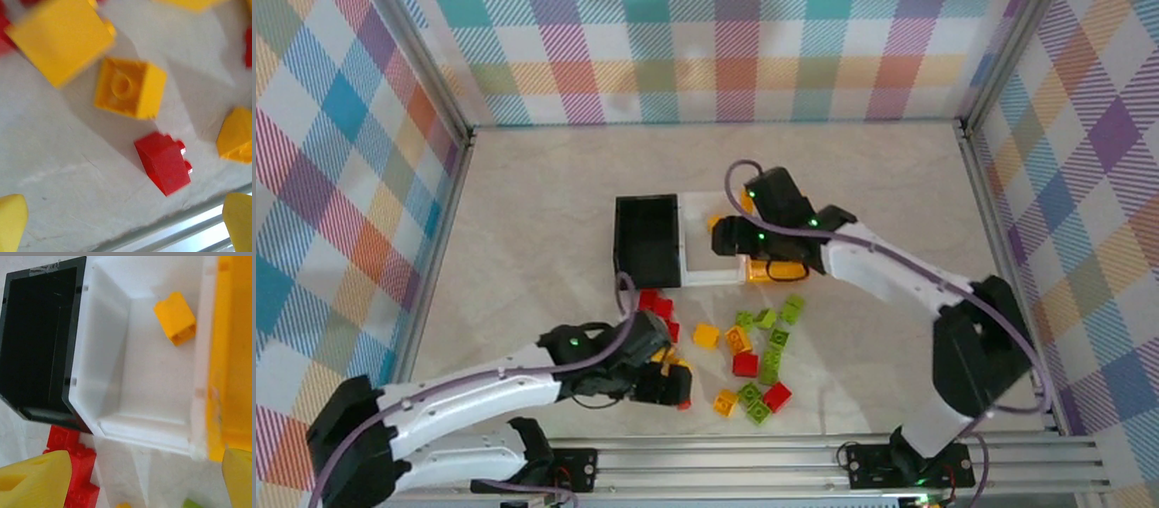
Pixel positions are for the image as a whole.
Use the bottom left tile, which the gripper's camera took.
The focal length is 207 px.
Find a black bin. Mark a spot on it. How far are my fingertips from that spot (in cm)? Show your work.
Where the fingertips would meet: at (145, 460), depth ≈ 9.3 cm
Black bin: at (34, 345), depth ≈ 27.7 cm
Forward = object depth - fingertip depth = 27.7 - 9.3 = 18.4 cm
Right of the fingertips ≈ -14.7 cm
Down from the fingertips ≈ -8.5 cm
Distance = sqrt(forward^2 + right^2 + down^2) = sqrt(18.4^2 + (-14.7)^2 + (-8.5)^2) = 25.0 cm
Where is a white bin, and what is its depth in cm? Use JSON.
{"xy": [108, 365], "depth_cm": 22.7}
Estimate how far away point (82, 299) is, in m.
0.193
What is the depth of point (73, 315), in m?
0.196
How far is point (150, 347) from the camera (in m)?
0.244
